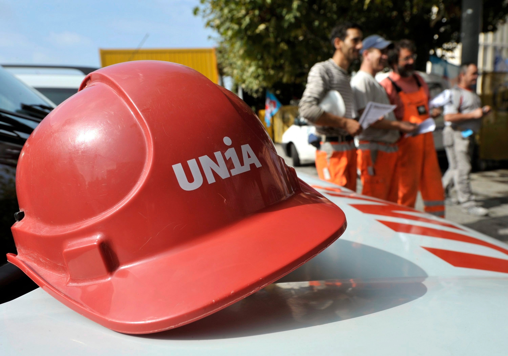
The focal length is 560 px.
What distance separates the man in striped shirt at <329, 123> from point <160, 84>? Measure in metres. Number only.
2.20
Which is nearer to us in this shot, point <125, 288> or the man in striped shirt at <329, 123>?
point <125, 288>
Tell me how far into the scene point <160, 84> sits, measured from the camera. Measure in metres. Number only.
2.39
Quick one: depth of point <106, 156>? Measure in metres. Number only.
2.29
